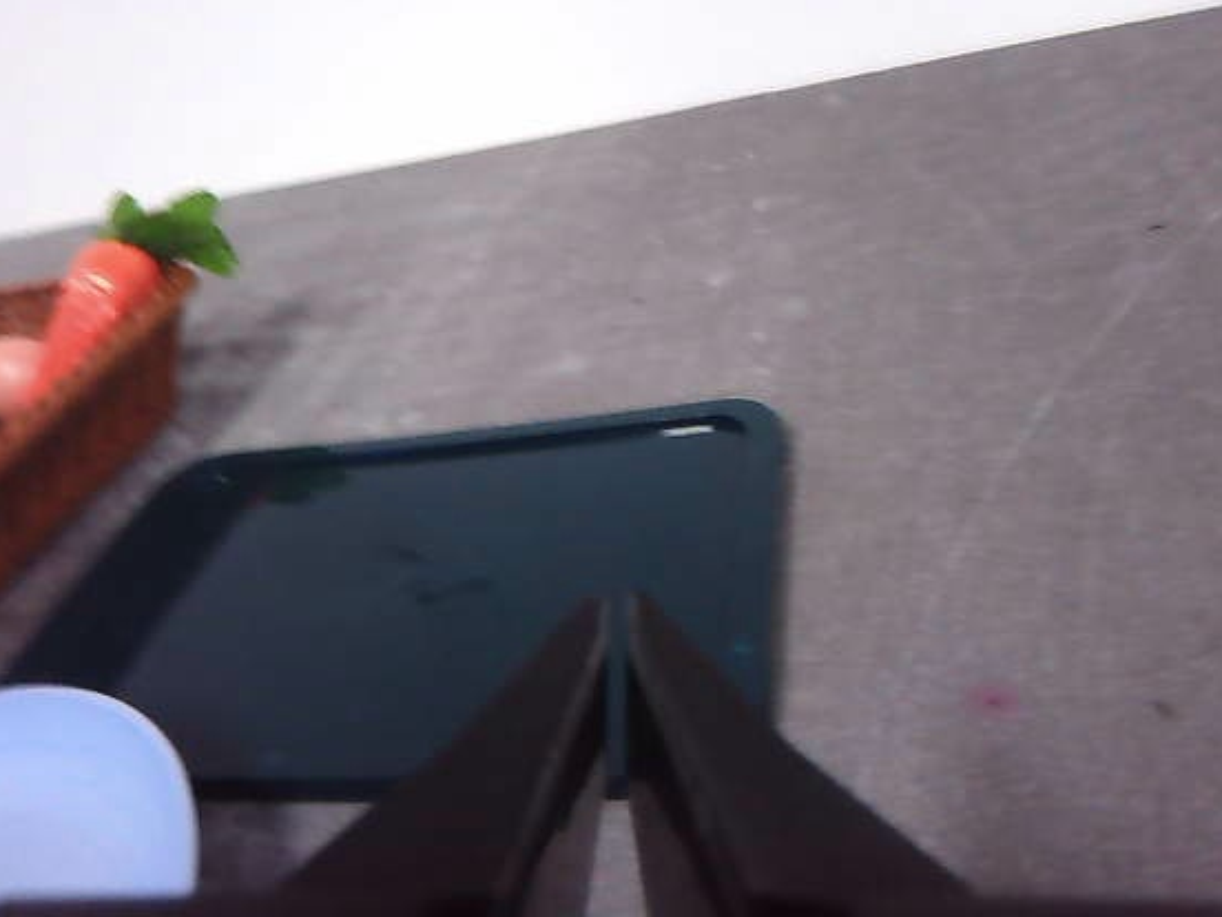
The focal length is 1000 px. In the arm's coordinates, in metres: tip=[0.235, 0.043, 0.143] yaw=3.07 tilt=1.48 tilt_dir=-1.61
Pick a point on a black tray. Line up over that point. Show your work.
Black tray: pixel (311, 612)
Where the gripper would land: below the image
Offset right in the image ≈ -0.142 m
Offset up in the image ≈ 0.173 m
Image right, in the arm's axes = (cos(yaw), sin(yaw)) = (cos(3.07), sin(3.07)) = (-0.997, 0.072)
Image up, in the arm's axes = (-sin(yaw), cos(yaw)) = (-0.072, -0.997)
Move = offset right · image right + offset up · image up = -0.142 · (-0.997, 0.072) + 0.173 · (-0.072, -0.997) = (0.129, -0.183) m
New position = tip + move = (0.235, 0.043) + (0.129, -0.183) = (0.364, -0.140) m
Length of the move = √(0.129² + (-0.183)²) = 0.224 m
Lined up already (within 0.02 m)? 0.224 ≥ 0.02, so no
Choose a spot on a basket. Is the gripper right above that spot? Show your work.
Basket: pixel (29, 468)
Where the gripper would land: below the image
Offset right in the image ≈ -0.262 m
Offset up in the image ≈ 0.246 m
Image right, in the arm's axes = (cos(yaw), sin(yaw)) = (cos(3.07), sin(3.07)) = (-0.997, 0.072)
Image up, in the arm's axes = (-sin(yaw), cos(yaw)) = (-0.072, -0.997)
Move = offset right · image right + offset up · image up = -0.262 · (-0.997, 0.072) + 0.246 · (-0.072, -0.997) = (0.244, -0.264) m
New position = tip + move = (0.235, 0.043) + (0.244, -0.264) = (0.479, -0.221) m
Length of the move = √(0.244² + (-0.264)²) = 0.359 m
Lined up (within 0.02 m)? 0.359 ≥ 0.02, so no
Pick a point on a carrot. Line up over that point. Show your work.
Carrot: pixel (114, 275)
Where the gripper would land: below the image
Offset right in the image ≈ -0.247 m
Offset up in the image ≈ 0.341 m
Image right, in the arm's axes = (cos(yaw), sin(yaw)) = (cos(3.07), sin(3.07)) = (-0.997, 0.072)
Image up, in the arm's axes = (-sin(yaw), cos(yaw)) = (-0.072, -0.997)
Move = offset right · image right + offset up · image up = -0.247 · (-0.997, 0.072) + 0.341 · (-0.072, -0.997) = (0.222, -0.358) m
New position = tip + move = (0.235, 0.043) + (0.222, -0.358) = (0.457, -0.315) m
Length of the move = √(0.222² + (-0.358)²) = 0.421 m
Lined up already (within 0.02 m)? 0.421 ≥ 0.02, so no
